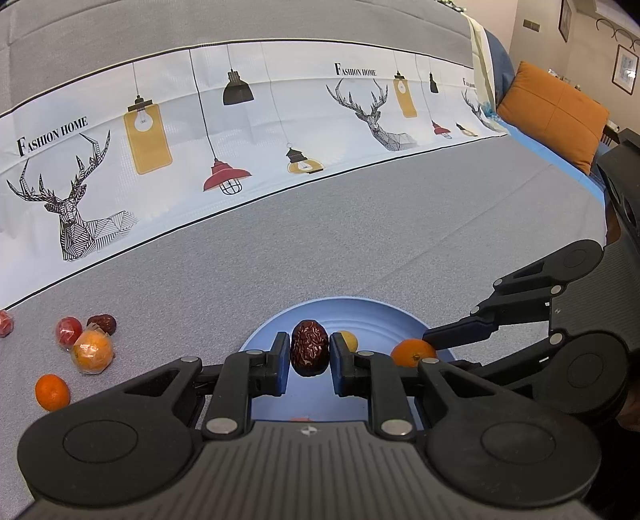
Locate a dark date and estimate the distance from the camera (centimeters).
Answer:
(102, 323), 23.8 centimeters

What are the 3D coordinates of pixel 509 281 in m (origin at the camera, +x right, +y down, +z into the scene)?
(0.138, 0.009, 0.173)

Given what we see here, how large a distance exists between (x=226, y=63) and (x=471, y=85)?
0.933 metres

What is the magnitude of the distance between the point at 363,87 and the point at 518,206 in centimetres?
42.8

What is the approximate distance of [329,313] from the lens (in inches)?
10.89

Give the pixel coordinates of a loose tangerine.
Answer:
(52, 392)

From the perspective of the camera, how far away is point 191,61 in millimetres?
378

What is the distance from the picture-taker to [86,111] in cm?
31.3

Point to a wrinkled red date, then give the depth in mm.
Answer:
(309, 347), 142 mm

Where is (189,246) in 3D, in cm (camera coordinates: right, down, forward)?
(-15.1, -2.7, 34.8)

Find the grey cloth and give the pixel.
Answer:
[360, 240]

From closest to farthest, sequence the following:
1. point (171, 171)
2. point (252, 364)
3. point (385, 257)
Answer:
point (252, 364)
point (385, 257)
point (171, 171)

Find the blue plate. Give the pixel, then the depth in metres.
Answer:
[372,316], 0.279 metres

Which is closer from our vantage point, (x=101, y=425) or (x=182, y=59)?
(x=101, y=425)

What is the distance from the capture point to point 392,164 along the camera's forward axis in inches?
21.49

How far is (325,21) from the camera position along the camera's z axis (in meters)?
0.473

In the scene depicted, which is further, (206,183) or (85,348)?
(206,183)

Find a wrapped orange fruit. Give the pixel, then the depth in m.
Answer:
[92,351], 0.205 m

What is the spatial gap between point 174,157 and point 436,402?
1.543 ft

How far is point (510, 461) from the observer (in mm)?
41

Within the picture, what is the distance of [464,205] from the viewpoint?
1.524 ft

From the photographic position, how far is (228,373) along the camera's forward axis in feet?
0.275

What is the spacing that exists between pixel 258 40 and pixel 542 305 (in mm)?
574
